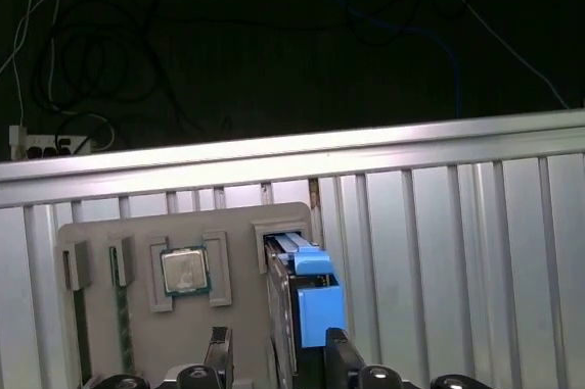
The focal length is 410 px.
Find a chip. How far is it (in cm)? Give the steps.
Pixel: (183, 272)
Edge pixels: (182, 249), (187, 293)
Size in pixels = √((187 - 182)² + (293 - 249)²) = 44 px
Real size ≈ 3.6 cm
Distance = focal length · real size / size in pixels = 410 · 3.6 / 44 = 33.5 cm
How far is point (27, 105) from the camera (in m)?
1.162
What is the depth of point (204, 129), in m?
1.161
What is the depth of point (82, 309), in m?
0.322
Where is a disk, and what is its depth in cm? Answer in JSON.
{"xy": [305, 285], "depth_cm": 18.4}
